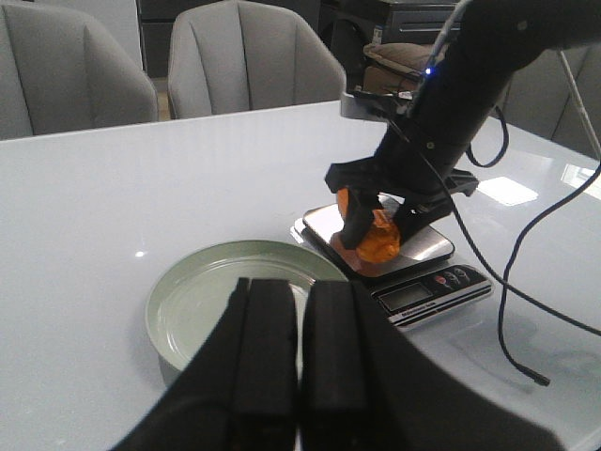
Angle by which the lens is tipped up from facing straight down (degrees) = 57
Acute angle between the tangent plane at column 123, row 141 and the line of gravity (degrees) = 90
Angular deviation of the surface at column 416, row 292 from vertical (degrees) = 88
